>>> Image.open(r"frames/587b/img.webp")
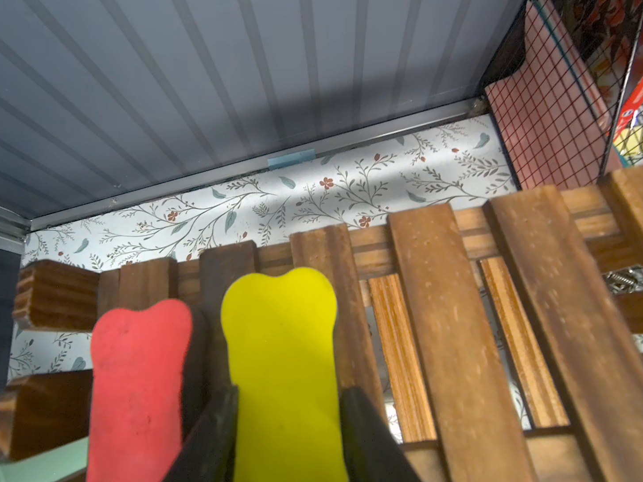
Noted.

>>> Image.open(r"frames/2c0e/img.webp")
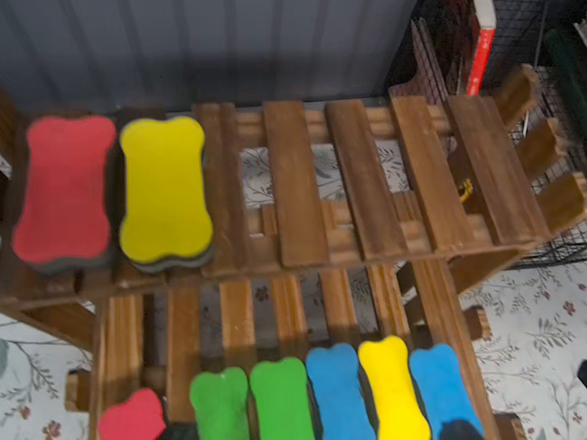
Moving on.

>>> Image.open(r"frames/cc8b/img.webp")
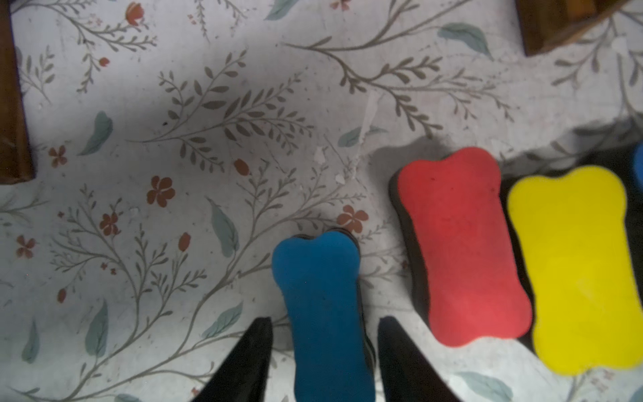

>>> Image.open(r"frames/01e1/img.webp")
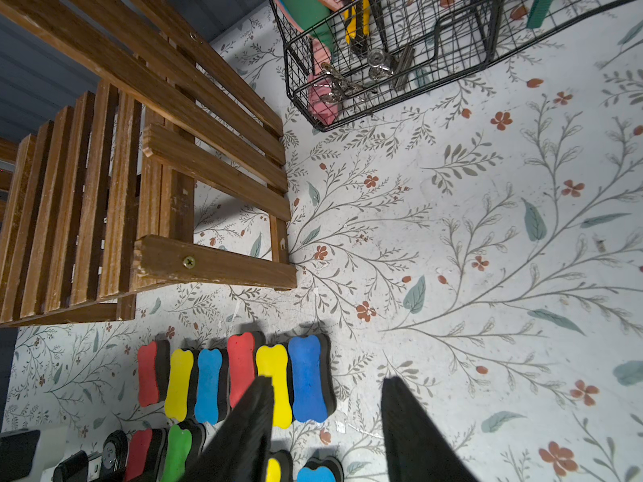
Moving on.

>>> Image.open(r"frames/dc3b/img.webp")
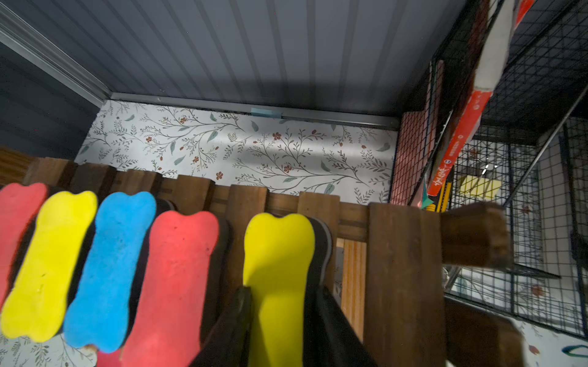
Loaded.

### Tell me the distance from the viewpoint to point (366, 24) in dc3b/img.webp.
Roughly 27.1 centimetres.

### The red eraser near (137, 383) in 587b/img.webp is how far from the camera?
Roughly 9.3 centimetres from the viewpoint.

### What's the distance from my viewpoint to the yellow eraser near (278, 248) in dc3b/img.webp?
9.2 centimetres.

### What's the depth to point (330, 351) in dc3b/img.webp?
Depth: 6.3 centimetres.

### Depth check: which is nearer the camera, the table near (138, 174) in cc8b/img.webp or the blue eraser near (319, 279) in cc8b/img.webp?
The blue eraser, it seems.

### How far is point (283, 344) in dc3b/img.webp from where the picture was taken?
I'd estimate 7.8 centimetres.

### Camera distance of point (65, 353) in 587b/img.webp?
It's 38.0 centimetres away.

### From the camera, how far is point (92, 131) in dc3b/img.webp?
It's roughly 53.4 centimetres from the lens.

